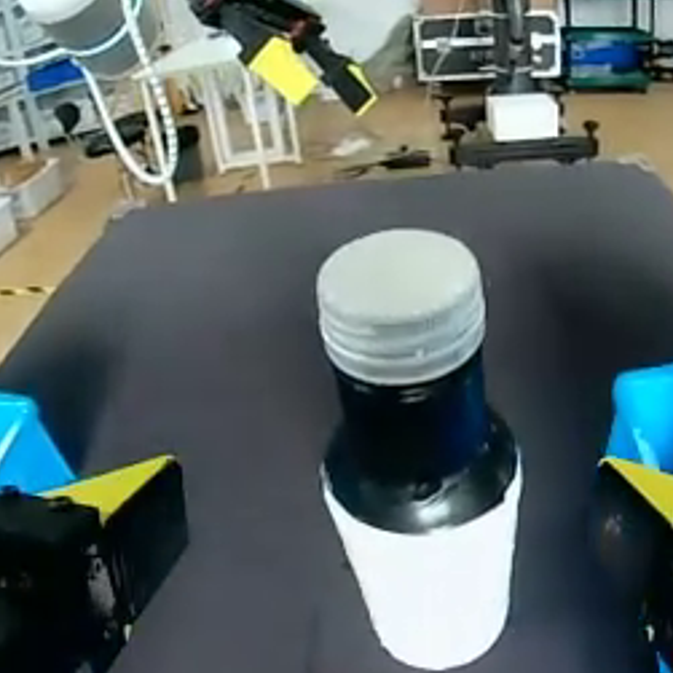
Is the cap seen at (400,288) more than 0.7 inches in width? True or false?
True.
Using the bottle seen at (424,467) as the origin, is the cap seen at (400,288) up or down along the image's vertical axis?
Up.
